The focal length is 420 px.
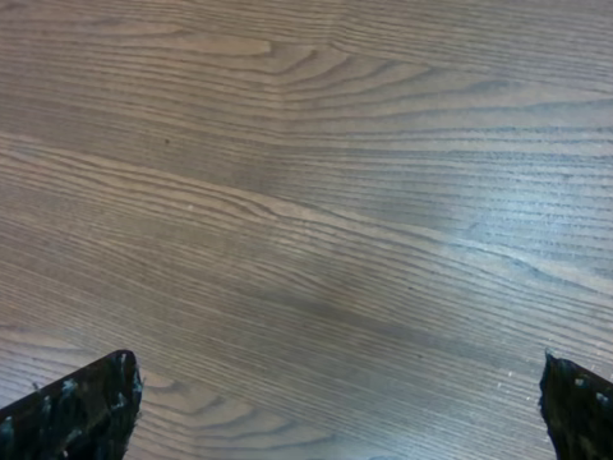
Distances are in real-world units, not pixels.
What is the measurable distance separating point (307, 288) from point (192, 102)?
0.600 feet

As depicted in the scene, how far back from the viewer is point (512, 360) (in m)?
0.28

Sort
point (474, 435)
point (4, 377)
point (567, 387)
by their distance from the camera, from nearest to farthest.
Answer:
point (567, 387) → point (474, 435) → point (4, 377)

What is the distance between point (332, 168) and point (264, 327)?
0.13m

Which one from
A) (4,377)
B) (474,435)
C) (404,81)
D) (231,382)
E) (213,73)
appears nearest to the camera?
(474,435)

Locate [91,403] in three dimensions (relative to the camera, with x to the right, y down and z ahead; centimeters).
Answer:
(-4.0, 3.3, 8.2)

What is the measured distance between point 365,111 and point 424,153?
56mm

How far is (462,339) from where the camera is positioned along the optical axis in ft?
0.94

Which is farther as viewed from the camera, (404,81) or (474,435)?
(404,81)

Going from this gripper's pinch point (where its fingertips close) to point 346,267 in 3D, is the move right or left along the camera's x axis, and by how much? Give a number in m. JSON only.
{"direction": "right", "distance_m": 0.022}

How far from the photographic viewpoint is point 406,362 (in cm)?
29.5

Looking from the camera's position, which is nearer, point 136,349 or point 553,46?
point 553,46

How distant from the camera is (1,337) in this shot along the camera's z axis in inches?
15.61

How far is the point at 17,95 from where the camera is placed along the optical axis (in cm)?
41.1

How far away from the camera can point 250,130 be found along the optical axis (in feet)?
1.12

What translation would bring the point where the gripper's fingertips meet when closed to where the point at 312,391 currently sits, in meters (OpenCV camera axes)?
(-0.004, 0.088, 0.219)

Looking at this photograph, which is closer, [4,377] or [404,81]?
[404,81]

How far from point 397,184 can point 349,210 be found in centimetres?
4.1

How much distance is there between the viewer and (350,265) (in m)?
0.31

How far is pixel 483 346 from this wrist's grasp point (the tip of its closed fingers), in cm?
22.5

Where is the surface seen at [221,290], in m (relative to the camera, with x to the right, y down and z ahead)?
(-0.067, 0.048, 0.339)

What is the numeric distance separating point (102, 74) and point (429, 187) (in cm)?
30.3

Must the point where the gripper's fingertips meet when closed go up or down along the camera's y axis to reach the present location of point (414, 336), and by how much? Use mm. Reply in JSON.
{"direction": "down", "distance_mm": 44}

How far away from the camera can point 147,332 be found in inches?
14.01

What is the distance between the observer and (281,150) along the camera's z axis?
0.33 metres

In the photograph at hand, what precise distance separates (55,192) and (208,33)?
0.20m

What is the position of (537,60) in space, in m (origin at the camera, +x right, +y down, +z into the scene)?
(0.166, -0.122, 0.283)
